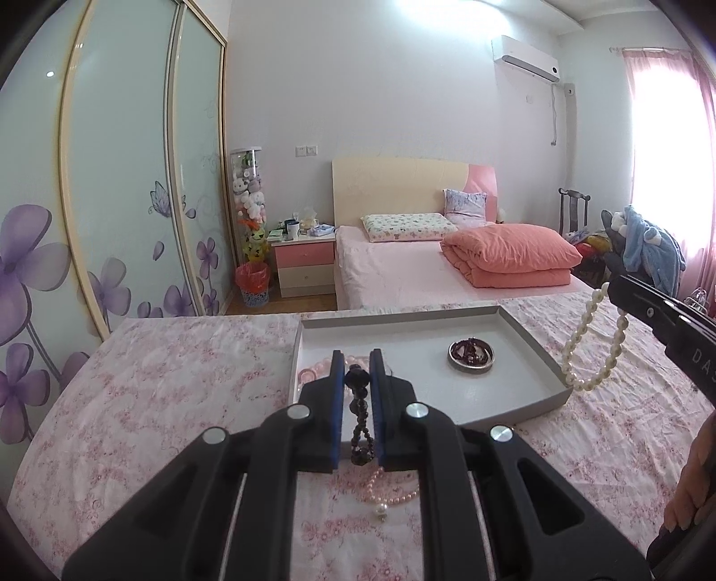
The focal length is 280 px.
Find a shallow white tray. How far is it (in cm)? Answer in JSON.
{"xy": [523, 386], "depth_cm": 29.1}
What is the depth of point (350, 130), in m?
1.945
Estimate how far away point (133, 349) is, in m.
0.358
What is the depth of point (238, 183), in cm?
181.2
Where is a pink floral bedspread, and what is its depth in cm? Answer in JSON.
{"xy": [165, 380], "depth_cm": 30.5}
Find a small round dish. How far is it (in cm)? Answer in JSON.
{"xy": [486, 362], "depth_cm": 33.3}
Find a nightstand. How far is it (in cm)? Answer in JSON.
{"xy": [304, 261], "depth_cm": 199.1}
